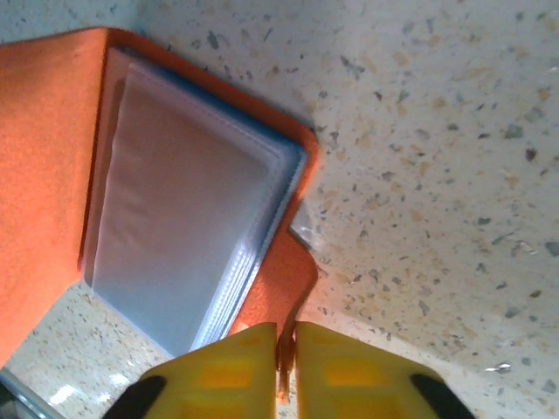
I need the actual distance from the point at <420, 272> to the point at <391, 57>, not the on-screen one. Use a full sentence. Measured point to point, the point at <420, 272> and the point at <391, 57> are 2.1 inches apart.
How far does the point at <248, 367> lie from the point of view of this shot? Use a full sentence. The photo places the point at <248, 367> at a depth of 2.7 inches.
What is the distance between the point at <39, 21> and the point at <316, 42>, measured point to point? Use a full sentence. The actual distance between the point at <39, 21> and the point at <316, 42> is close to 4.3 inches.
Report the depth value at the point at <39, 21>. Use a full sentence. The point at <39, 21> sits 4.9 inches from the camera.
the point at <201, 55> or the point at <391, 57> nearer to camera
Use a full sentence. In the depth comparison of the point at <201, 55> and the point at <391, 57>, the closer one is the point at <391, 57>.
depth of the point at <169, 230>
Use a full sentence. Looking through the camera, the point at <169, 230> is about 4.5 inches away.
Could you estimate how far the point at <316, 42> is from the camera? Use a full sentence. The camera sees the point at <316, 42> at a depth of 3.2 inches.
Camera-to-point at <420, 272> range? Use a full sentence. The point at <420, 272> is at a depth of 3.4 inches.
